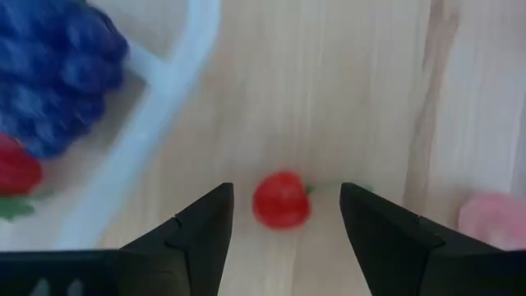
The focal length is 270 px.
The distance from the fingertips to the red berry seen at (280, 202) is 0.004 m.
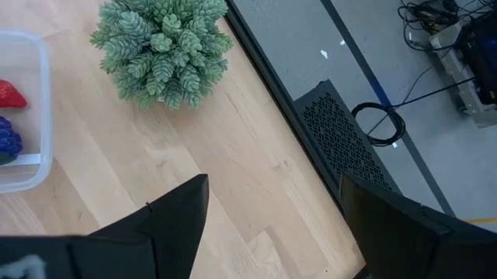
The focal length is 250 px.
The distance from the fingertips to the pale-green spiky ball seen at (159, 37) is 0.192 m.
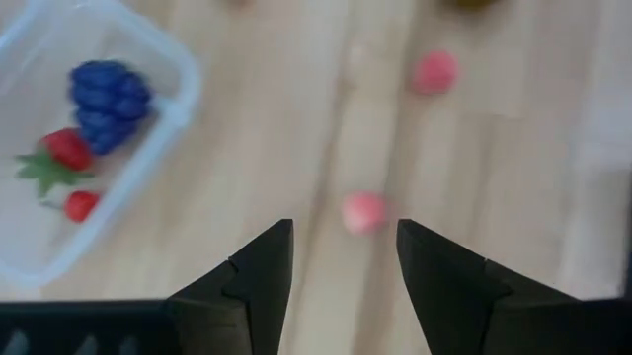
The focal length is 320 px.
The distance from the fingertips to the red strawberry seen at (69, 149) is 0.220 m.
